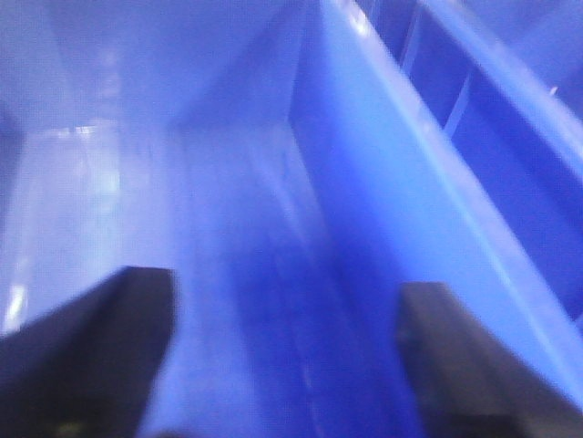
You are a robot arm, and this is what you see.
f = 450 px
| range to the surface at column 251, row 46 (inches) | 17 |
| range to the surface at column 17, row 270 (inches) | 14 |
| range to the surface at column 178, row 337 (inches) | 13 |
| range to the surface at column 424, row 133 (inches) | 10 |
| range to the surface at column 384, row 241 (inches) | 12 |
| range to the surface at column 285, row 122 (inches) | 20 |
